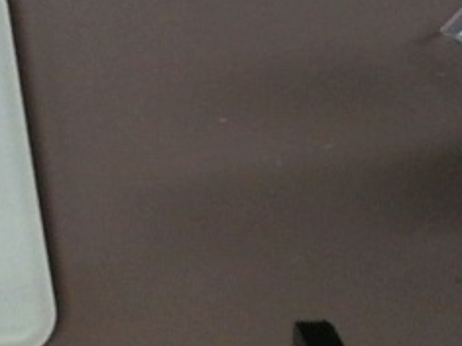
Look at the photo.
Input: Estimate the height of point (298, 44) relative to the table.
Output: 0.000 metres
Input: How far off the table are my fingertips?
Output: 0.333 metres
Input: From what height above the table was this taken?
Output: 0.476 metres
